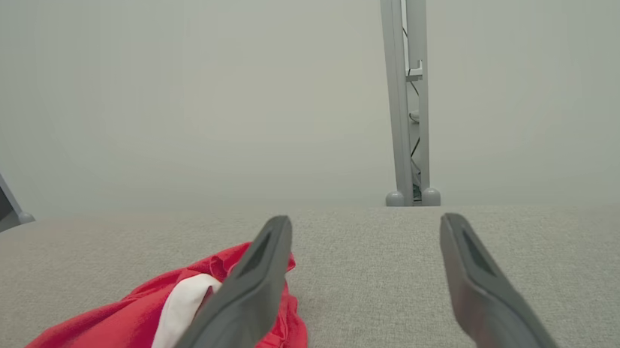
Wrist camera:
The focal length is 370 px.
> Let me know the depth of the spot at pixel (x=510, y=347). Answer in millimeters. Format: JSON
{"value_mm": 60}
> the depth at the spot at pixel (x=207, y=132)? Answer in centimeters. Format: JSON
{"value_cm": 81.0}
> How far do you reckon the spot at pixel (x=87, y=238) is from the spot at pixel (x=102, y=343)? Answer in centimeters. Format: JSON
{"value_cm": 33.5}
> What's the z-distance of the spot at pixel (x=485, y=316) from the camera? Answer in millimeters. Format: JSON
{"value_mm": 69}
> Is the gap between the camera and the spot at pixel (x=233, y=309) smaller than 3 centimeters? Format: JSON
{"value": false}
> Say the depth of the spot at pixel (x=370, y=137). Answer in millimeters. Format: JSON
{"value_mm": 732}
